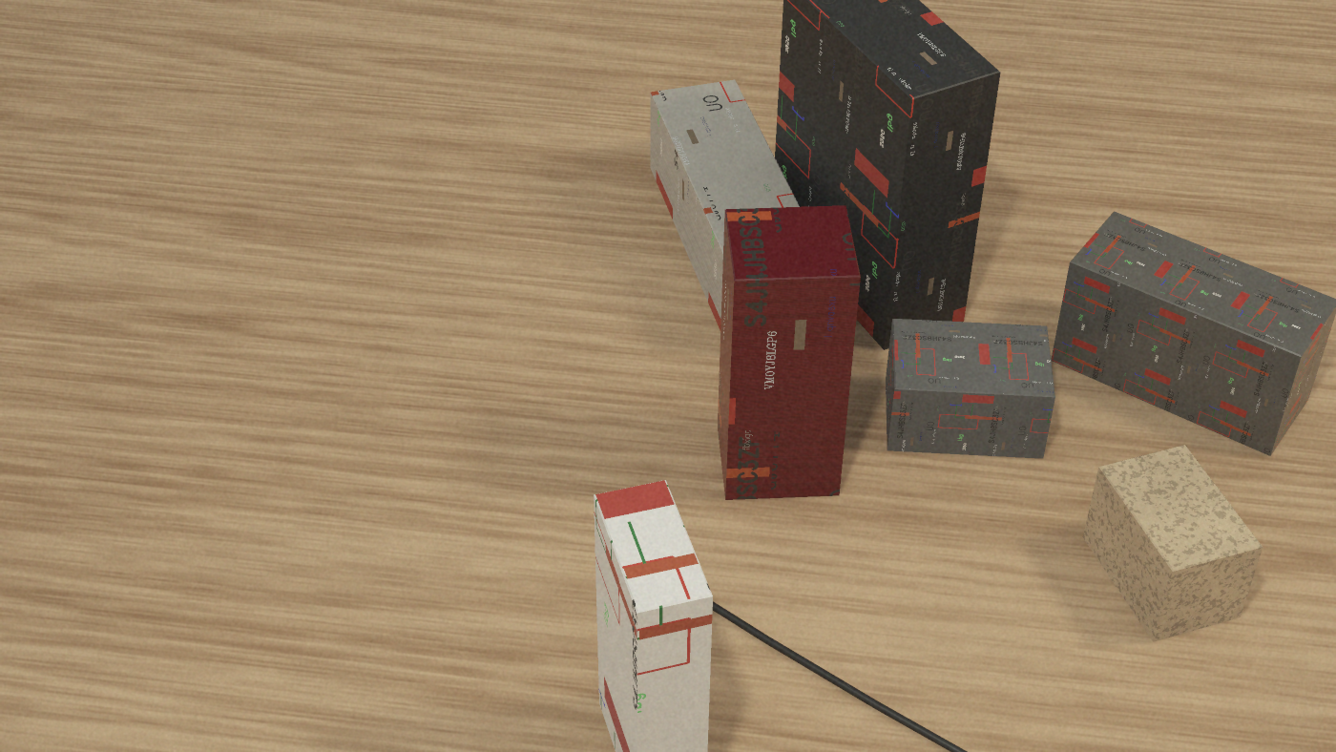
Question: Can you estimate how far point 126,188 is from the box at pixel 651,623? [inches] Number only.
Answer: 27.6

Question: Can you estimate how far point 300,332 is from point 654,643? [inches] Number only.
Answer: 19.1

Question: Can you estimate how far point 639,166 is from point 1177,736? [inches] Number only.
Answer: 24.1

